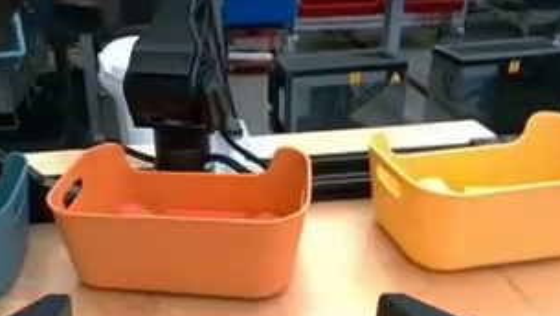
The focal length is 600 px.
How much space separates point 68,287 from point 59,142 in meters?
2.326

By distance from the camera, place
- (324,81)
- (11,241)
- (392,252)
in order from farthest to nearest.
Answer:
(324,81) → (392,252) → (11,241)

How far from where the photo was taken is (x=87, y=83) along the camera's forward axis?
2652 mm

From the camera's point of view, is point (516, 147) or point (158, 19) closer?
point (158, 19)

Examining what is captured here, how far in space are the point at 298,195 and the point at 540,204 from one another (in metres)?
0.181

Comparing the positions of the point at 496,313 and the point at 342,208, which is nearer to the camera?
the point at 496,313

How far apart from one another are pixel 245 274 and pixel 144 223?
85 millimetres

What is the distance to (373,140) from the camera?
0.564 m

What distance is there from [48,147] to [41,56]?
447 millimetres

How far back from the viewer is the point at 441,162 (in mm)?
604

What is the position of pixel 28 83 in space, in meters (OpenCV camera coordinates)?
(-1.179, -0.355, 2.672)

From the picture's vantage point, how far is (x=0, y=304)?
0.441m

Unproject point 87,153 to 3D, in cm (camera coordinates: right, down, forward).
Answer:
(-17.4, -0.5, 52.0)

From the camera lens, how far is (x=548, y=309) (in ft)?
1.529

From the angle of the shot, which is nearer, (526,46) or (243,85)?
(526,46)

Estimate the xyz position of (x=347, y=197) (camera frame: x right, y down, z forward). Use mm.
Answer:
(66, 41, 624)

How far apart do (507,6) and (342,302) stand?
362.7 centimetres

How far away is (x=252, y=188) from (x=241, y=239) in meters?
0.123

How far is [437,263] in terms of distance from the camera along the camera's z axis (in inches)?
19.64

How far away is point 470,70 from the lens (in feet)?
7.721

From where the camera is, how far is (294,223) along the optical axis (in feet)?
1.408

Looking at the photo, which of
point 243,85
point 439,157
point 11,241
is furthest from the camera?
point 243,85

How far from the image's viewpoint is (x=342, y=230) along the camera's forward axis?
56.7 cm
